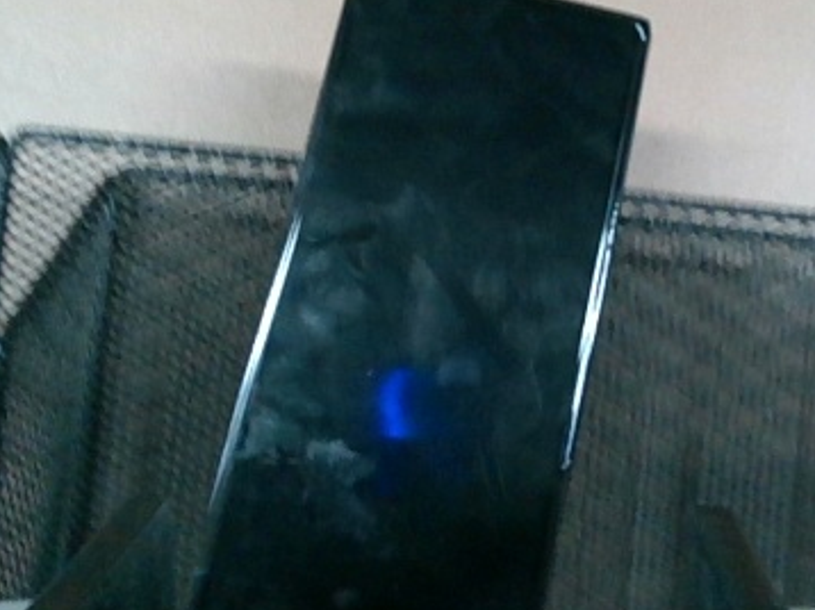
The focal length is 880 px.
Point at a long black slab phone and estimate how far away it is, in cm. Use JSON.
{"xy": [445, 342], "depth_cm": 17.0}
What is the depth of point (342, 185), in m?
0.173
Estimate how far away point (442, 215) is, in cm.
17.4
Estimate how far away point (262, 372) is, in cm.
16.8
